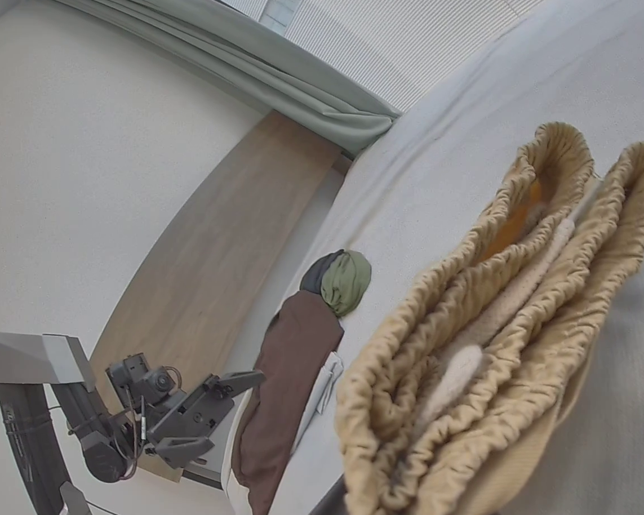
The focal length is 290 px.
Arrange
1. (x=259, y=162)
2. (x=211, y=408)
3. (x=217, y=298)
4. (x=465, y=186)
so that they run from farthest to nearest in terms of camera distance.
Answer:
1. (x=259, y=162)
2. (x=217, y=298)
3. (x=465, y=186)
4. (x=211, y=408)

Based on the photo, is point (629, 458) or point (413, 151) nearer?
point (629, 458)

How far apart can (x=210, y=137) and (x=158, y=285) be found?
0.671 metres

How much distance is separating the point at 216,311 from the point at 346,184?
0.690 m

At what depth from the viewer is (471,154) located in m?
0.389

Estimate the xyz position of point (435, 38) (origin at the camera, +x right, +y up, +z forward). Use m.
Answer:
(0.391, 0.902, 0.991)

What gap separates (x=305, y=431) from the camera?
399mm

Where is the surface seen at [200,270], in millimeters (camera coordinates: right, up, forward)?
(-415, -34, 1003)

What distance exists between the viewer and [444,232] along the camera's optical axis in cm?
34.0

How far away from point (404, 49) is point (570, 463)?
4.651ft

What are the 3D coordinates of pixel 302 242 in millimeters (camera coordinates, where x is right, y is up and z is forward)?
(-79, 62, 1195)

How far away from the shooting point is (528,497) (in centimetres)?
9.8

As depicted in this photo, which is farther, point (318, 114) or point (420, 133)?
point (318, 114)

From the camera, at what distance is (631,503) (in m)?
0.050

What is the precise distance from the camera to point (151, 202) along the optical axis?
41.84 inches

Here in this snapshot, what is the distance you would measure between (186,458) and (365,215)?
0.573 meters

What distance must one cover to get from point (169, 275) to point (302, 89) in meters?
0.893

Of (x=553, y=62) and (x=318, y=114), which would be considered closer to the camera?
(x=553, y=62)

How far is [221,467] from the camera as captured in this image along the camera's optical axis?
2.570 ft

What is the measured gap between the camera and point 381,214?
59.4cm

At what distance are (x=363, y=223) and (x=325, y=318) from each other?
25.2 centimetres

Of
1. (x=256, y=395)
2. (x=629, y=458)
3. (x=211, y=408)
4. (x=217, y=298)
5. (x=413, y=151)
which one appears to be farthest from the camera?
(x=217, y=298)

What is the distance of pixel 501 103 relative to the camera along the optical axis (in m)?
0.401
